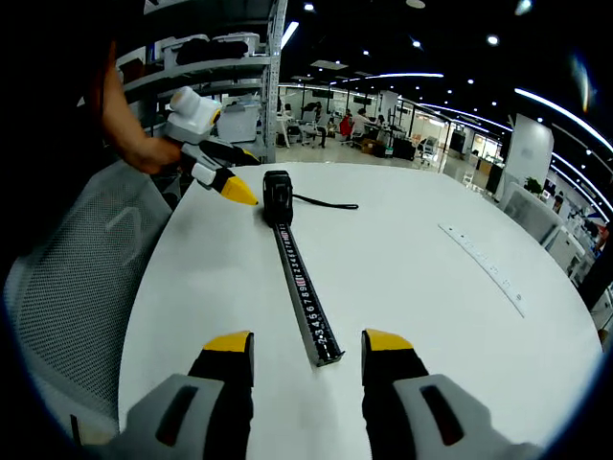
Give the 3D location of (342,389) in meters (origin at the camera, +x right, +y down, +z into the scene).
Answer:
(0.030, 0.143, 0.150)

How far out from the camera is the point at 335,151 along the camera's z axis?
183.48 inches

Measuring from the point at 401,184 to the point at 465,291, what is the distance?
20.08 inches

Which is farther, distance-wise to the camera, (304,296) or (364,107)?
(364,107)

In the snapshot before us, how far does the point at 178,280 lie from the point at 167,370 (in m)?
0.137

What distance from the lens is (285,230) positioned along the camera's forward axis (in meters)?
0.333

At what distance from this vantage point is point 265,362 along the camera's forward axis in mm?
170

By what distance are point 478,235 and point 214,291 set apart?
618mm

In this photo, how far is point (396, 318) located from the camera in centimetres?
22.1

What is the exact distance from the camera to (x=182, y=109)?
0.193 meters

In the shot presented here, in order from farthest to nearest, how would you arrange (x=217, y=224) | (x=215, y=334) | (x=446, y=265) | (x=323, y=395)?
(x=217, y=224) → (x=446, y=265) → (x=215, y=334) → (x=323, y=395)

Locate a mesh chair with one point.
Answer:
[78, 278]

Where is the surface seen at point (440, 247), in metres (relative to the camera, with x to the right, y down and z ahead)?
(0.265, 0.021, 0.355)

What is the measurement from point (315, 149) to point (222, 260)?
4917 millimetres

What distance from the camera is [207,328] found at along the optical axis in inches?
7.55

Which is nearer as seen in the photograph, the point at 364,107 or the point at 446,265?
the point at 446,265

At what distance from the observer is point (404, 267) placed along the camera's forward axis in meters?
0.300

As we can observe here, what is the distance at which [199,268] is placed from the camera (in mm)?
268
